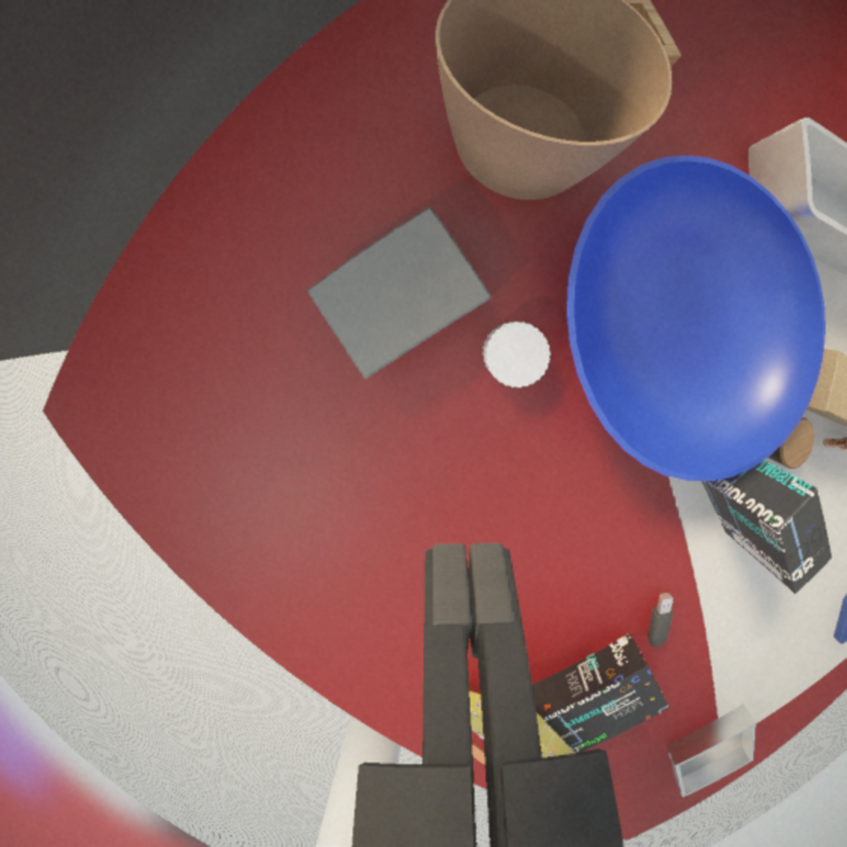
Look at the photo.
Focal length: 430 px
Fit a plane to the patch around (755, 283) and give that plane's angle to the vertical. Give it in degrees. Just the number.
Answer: 57
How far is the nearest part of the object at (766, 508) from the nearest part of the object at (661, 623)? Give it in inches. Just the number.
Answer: 2.2
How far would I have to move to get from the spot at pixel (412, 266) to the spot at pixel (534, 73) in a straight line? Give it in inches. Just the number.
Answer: 5.2
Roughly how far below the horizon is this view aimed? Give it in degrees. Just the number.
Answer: 77
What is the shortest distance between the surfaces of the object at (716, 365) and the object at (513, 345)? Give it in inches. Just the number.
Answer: 0.5
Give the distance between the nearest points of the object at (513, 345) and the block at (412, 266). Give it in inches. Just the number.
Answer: 0.6
